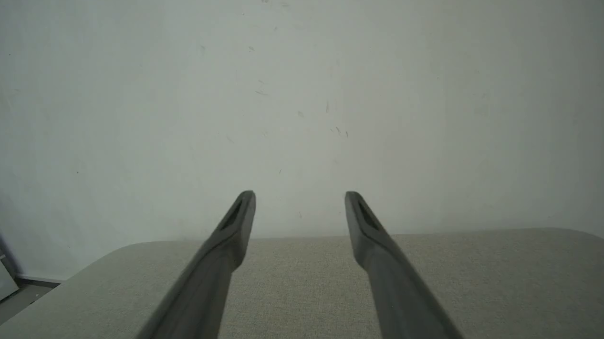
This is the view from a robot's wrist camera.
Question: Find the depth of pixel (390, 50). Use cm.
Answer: ~45.2 centimetres

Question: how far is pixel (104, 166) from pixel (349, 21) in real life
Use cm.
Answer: ~84.5 centimetres

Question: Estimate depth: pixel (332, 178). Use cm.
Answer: ~57.1 centimetres

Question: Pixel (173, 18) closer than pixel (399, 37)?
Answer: no

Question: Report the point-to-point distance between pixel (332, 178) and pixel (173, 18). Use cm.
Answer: ~53.2 centimetres

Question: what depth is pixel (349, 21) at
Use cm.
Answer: ~45.2 centimetres

